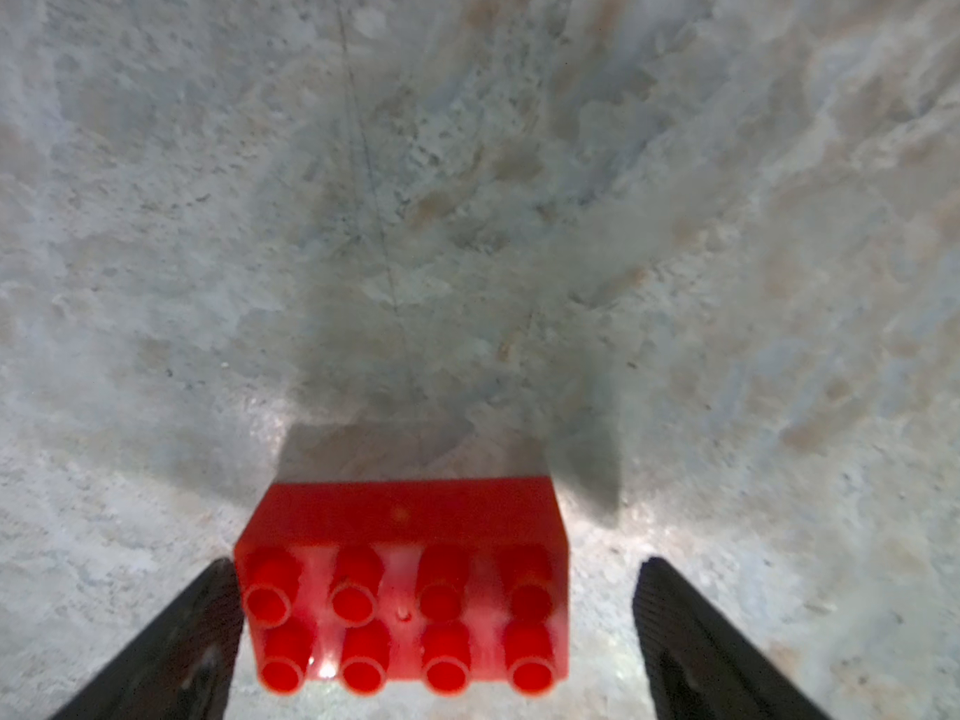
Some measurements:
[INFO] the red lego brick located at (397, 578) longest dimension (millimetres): 59
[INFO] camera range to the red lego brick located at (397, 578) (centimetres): 8.7
